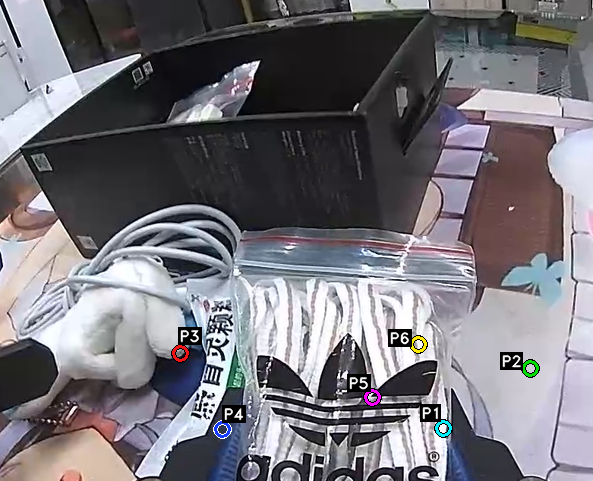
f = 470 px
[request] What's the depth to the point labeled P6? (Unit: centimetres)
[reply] 11.3
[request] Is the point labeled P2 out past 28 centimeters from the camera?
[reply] No.
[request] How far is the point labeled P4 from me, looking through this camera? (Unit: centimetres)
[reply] 9.3
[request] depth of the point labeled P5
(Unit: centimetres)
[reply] 10.4
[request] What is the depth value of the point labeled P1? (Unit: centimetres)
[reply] 9.5
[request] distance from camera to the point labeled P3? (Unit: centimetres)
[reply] 15.7
